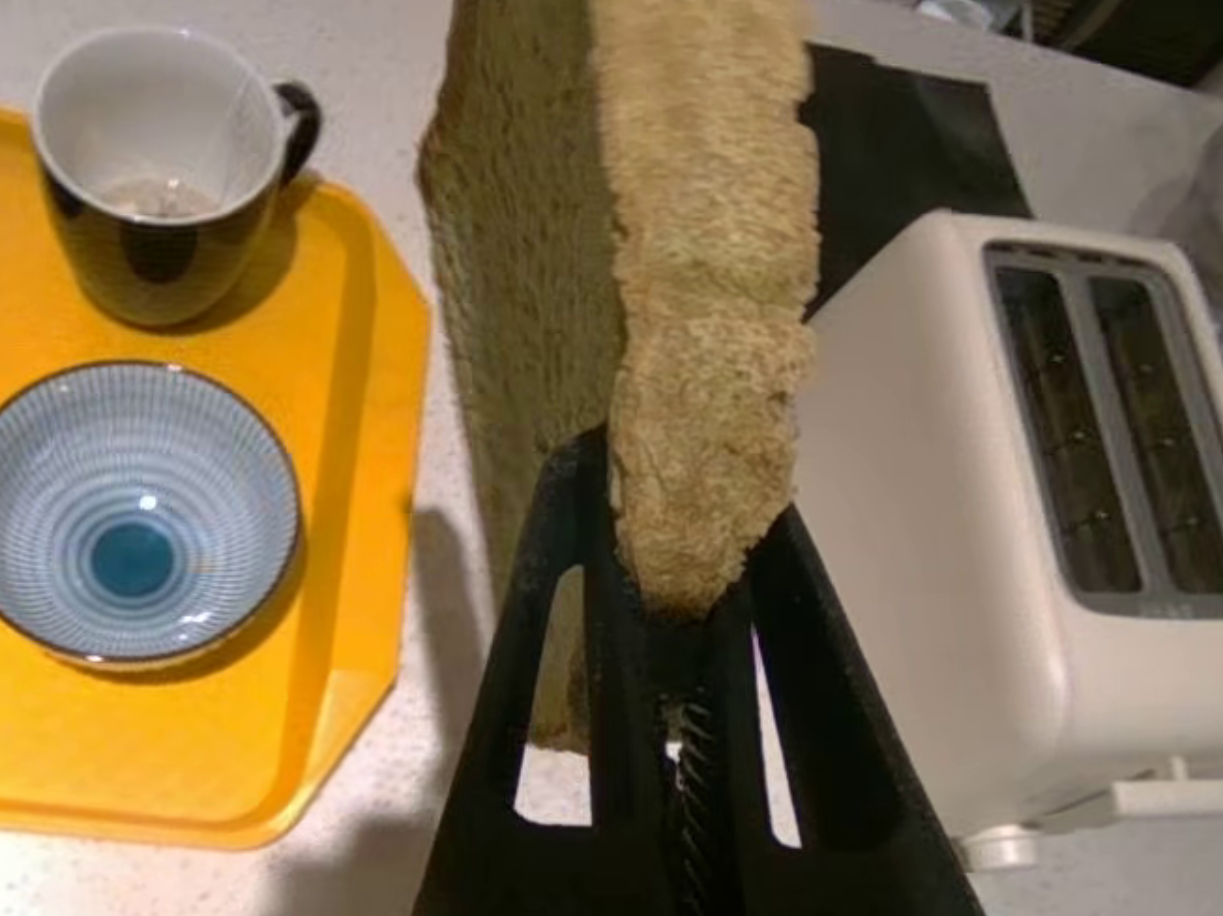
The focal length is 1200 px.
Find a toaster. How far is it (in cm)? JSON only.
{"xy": [1034, 512], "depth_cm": 38.7}
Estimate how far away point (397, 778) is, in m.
0.45
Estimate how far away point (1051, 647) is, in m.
0.37
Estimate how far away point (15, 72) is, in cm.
52.3
